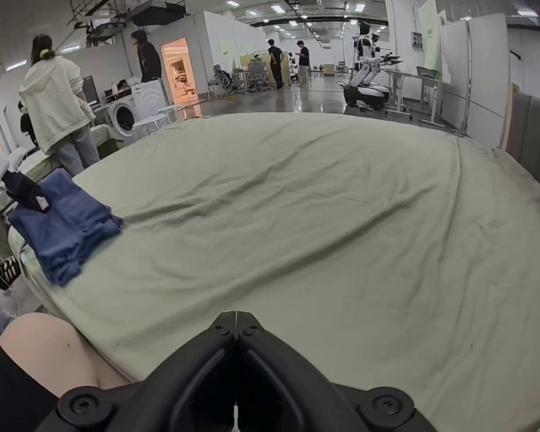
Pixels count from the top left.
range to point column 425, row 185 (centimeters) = 41.0
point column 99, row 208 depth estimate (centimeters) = 33.4
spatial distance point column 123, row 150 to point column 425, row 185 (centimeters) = 114.8
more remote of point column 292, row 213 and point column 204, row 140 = point column 204, row 140
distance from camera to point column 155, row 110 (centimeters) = 237.2
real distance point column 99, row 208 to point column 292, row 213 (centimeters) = 36.0
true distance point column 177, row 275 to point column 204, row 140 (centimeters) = 62.0
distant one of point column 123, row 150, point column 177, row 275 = point column 123, row 150
